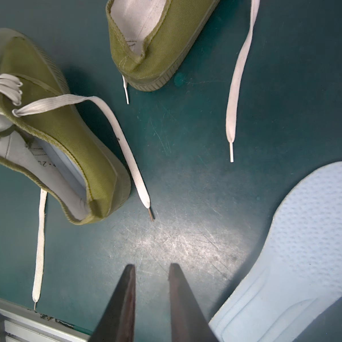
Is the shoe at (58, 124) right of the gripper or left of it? left
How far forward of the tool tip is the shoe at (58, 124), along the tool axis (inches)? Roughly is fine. 5 inches
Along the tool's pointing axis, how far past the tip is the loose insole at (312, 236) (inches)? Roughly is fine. 3 inches
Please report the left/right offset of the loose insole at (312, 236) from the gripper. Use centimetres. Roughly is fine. 17 centimetres right
